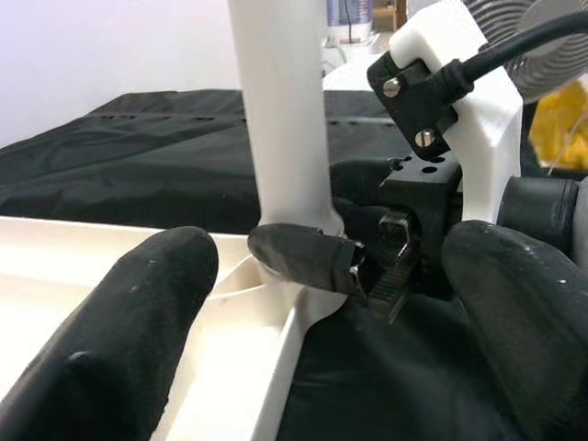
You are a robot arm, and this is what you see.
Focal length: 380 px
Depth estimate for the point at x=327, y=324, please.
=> 20.3 centimeters.
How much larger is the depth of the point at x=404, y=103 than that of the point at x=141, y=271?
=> 4.9 centimeters.
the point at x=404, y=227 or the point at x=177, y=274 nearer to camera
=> The point at x=177, y=274.
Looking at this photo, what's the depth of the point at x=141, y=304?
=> 6.4 centimeters.
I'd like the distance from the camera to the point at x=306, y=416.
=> 16.6 centimeters.
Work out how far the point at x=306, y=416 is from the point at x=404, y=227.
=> 9.8 centimeters.
